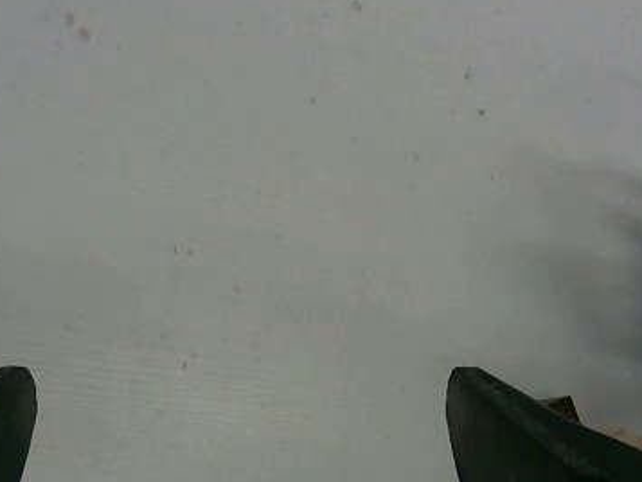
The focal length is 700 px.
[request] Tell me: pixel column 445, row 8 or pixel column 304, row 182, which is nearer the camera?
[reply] pixel column 304, row 182
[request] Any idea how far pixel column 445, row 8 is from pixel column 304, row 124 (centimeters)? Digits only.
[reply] 15.7
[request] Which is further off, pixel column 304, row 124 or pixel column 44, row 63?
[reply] pixel column 304, row 124
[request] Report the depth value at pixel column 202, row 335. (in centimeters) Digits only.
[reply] 34.7
